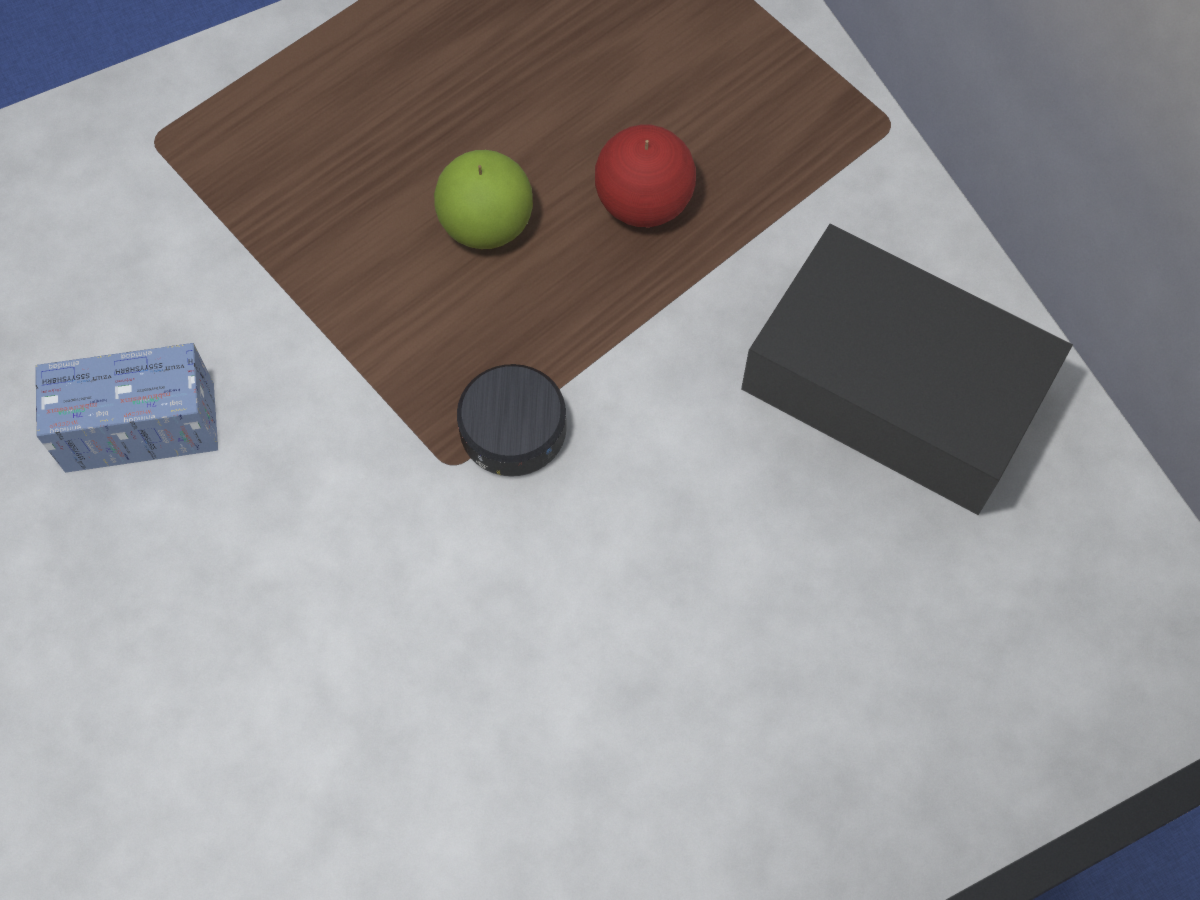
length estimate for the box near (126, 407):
5 inches
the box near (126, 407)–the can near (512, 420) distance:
11 inches
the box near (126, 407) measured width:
3 inches
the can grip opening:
3 inches
